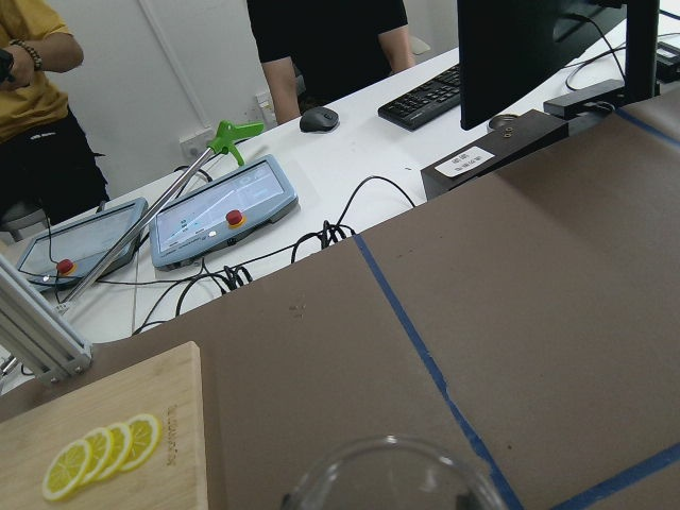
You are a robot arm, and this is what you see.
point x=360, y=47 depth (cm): 140.3
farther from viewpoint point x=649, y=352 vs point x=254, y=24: point x=254, y=24
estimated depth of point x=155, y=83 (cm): 225.7
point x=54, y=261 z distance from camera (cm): 102.1
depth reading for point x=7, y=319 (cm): 54.7
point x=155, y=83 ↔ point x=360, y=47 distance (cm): 126.1
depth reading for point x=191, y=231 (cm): 95.2
